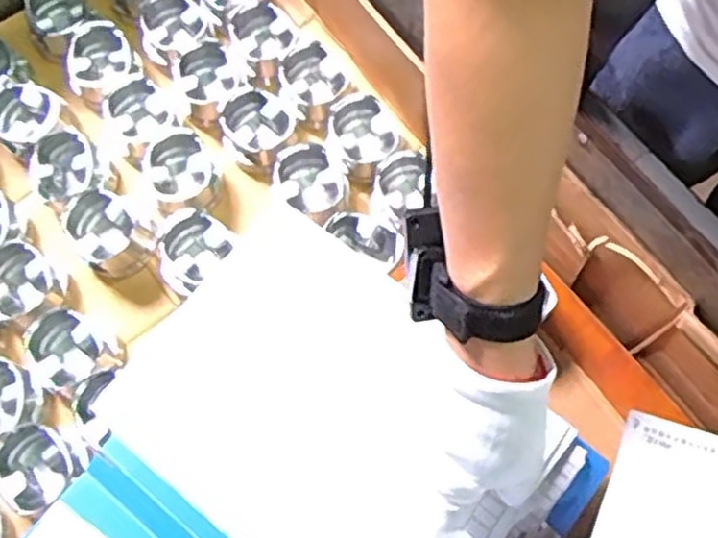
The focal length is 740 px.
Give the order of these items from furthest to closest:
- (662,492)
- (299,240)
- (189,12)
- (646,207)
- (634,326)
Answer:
(189,12) > (299,240) > (634,326) > (646,207) > (662,492)

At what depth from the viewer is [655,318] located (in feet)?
1.906

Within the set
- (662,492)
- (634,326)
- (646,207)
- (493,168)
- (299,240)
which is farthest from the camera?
(299,240)

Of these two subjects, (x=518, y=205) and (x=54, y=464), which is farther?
(x=54, y=464)

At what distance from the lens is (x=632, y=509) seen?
0.438 meters

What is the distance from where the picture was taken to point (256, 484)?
62.5 cm

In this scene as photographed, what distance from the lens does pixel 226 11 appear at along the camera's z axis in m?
0.781

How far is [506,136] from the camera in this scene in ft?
1.127

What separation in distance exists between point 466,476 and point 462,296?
12.1cm

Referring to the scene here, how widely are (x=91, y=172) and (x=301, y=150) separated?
0.660 ft

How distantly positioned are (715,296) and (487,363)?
0.667ft

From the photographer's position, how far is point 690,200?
491 mm

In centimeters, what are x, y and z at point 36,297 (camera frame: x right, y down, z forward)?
(-30.8, 2.7, 71.1)

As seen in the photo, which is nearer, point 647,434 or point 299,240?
point 647,434

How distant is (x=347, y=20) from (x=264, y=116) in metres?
0.127

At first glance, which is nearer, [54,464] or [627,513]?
[627,513]

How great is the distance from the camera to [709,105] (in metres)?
0.426

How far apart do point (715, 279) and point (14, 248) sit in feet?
1.951

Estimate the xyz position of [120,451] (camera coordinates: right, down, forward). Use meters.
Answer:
(-0.181, 0.138, 0.564)

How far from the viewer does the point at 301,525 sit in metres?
0.592

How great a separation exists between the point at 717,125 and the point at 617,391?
0.873ft

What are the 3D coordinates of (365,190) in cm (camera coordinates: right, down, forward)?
(0.6, -7.8, 74.0)

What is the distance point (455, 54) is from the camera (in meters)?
0.328
